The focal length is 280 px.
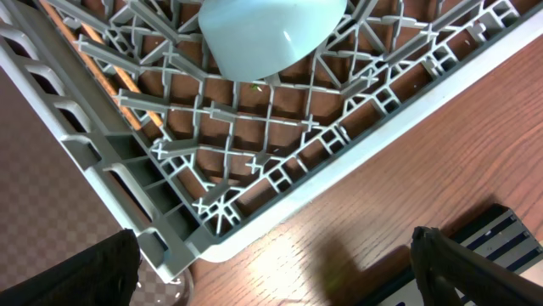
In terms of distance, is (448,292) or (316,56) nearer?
(448,292)

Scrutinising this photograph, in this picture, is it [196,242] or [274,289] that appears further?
[274,289]

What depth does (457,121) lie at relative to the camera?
282 millimetres

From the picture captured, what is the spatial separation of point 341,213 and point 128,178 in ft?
0.708

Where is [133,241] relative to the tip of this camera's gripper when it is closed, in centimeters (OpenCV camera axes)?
(-4.6, -0.4, -0.1)

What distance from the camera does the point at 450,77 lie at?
0.252 metres

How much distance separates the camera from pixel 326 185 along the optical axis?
0.883 feet

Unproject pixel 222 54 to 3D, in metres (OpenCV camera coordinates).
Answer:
(-0.036, -0.075, 0.213)

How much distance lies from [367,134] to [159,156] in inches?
7.52

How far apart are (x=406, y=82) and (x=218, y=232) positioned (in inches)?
9.77

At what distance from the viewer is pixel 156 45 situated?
29.4 cm

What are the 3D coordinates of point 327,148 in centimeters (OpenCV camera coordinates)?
(6.0, -0.4, 27.9)

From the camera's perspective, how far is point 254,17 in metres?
0.183

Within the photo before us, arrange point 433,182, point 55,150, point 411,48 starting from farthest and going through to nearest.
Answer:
1. point 55,150
2. point 433,182
3. point 411,48

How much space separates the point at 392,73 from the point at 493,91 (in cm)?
10.6

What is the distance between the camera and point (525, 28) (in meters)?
0.245

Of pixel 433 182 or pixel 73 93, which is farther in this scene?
pixel 433 182

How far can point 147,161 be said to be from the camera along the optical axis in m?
0.289

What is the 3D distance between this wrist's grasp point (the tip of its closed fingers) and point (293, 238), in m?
0.220

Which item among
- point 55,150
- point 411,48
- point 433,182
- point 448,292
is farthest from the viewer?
point 55,150

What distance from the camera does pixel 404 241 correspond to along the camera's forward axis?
0.296 m

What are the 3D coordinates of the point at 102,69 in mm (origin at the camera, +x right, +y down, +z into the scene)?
(-178, -88, 292)

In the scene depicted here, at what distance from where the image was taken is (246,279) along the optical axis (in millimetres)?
312

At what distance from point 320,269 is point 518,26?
0.300m

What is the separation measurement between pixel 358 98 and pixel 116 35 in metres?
0.263

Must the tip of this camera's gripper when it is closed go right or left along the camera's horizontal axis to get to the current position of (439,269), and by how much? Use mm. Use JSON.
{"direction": "right", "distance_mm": 49}

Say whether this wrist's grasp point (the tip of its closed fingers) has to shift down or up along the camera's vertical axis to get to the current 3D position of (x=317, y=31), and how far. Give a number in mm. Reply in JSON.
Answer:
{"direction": "up", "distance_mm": 117}
